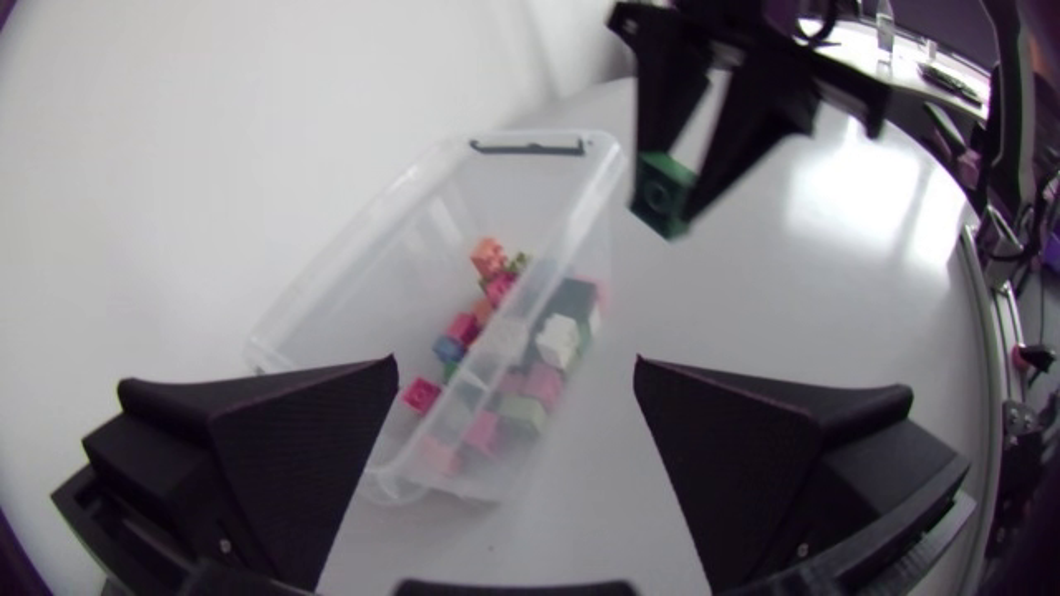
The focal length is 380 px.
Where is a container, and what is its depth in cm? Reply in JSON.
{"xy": [509, 187], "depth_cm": 36.1}
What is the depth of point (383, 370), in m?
0.09
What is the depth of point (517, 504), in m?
0.26
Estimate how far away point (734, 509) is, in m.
0.05
